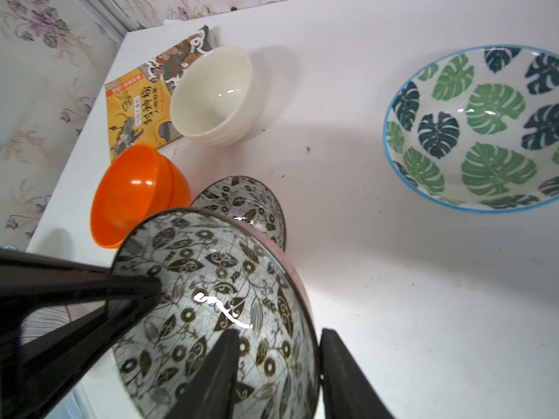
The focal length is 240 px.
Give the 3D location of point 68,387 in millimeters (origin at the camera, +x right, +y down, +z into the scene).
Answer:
(-92, 72, 101)

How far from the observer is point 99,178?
0.416 meters

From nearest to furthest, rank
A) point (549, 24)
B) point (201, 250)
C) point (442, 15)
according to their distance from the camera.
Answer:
point (201, 250) → point (549, 24) → point (442, 15)

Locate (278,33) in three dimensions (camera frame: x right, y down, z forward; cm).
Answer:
(-0.1, -24.2, 34.5)

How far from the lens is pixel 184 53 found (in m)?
0.394

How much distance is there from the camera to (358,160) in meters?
0.248

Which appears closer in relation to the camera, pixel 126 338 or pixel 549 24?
pixel 126 338

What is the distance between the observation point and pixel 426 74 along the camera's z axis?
0.193 meters

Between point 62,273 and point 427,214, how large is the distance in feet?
0.826

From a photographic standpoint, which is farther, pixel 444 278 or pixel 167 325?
pixel 444 278

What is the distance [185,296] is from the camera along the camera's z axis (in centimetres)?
16.2

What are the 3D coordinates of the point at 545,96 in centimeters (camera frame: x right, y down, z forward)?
(18.9, -7.5, 17.1)

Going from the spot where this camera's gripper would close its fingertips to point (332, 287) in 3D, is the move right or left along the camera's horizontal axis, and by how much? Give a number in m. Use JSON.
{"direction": "right", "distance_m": 0.051}

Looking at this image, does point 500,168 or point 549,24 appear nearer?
point 500,168

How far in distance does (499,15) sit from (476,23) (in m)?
0.019

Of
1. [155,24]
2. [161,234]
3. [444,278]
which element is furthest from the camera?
[155,24]

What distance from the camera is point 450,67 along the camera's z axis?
190 millimetres

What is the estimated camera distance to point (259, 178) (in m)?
0.288

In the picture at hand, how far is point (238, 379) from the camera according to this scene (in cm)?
14.8

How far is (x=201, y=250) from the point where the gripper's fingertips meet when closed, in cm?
8.2

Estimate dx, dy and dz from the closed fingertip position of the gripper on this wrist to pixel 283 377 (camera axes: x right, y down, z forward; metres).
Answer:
(0.004, 0.038, 0.038)

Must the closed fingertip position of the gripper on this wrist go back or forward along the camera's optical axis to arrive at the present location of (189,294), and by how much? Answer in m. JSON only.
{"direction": "forward", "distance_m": 0.068}

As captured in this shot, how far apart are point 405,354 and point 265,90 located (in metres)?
0.316

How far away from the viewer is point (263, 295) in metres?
0.161

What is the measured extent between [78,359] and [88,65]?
2.131 ft

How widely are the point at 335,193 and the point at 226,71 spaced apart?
0.203 metres

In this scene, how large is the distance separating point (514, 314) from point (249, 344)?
0.189 meters
